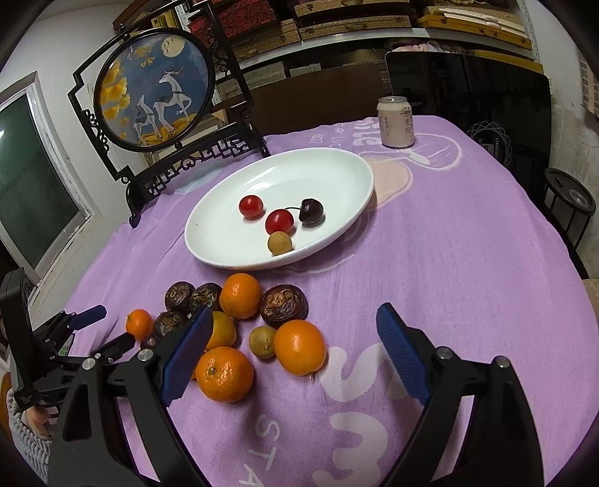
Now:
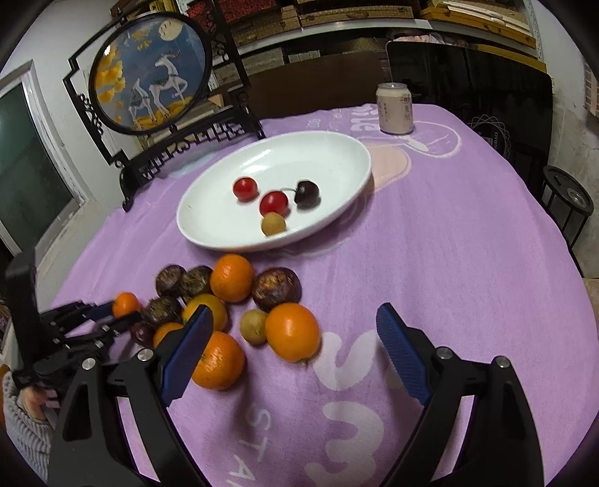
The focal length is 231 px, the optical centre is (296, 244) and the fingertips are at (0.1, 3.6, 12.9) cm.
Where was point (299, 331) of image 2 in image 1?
[306, 346]
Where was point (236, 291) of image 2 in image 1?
[244, 308]
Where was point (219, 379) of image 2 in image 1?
[229, 392]
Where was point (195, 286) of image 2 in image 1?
[205, 302]
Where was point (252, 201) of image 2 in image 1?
[258, 219]
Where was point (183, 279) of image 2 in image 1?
[192, 296]
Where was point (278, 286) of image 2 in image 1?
[285, 303]
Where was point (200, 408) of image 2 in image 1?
[210, 420]
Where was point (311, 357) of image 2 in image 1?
[318, 371]
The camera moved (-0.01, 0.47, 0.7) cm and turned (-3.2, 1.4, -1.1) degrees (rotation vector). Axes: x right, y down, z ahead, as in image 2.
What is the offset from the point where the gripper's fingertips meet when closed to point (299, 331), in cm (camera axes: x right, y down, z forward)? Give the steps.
Match in image 1: (306, 346)
Lens distortion: small
Without the rotation = (306, 346) rotated by (3.2, -1.4, 1.1) degrees = (298, 331)
Parallax in x = 298 - 299 = -1 px, too small to triangulate
Estimated depth ~ 13.7 cm
Right of the camera ~ 0.2 cm
Down from the camera ~ 5.4 cm
From the fingertips = (right, down, depth) - fingertips = (0.2, 5.4, 13.7) - (0.1, 3.6, 12.9) = (0.1, 1.8, 0.8) cm
Between the fingers? no
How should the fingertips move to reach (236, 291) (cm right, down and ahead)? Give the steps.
Match in image 1: (244, 308)
Lens distortion: small
Without the rotation = (244, 308) rotated by (3.2, -1.4, 1.1) degrees = (238, 294)
Parallax in y = 294 - 291 = 3 px, too small to triangulate
Estimated depth ~ 17.8 cm
Right of the camera ~ -4.9 cm
Down from the camera ~ 3.8 cm
From the fingertips = (right, down, depth) - fingertips = (-4.9, 3.8, 17.8) - (0.1, 3.6, 12.9) = (-5.0, 0.2, 4.9) cm
Between the fingers? no
